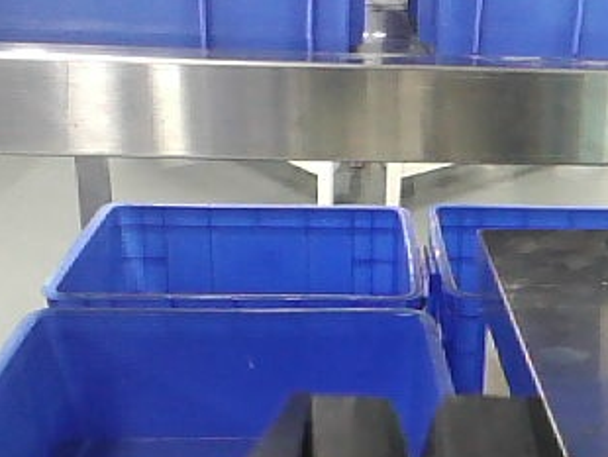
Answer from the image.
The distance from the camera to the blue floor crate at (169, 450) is 106.9 centimetres.
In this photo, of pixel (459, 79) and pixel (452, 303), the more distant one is pixel (452, 303).
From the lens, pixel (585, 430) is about 39.8 centimetres away.
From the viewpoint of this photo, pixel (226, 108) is 57.5 centimetres away.
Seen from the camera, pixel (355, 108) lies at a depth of 57.4 centimetres.
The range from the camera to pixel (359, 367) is 110.1 centimetres.
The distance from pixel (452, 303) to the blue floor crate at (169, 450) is 35.4 centimetres.
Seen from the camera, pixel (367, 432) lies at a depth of 11.0 centimetres.
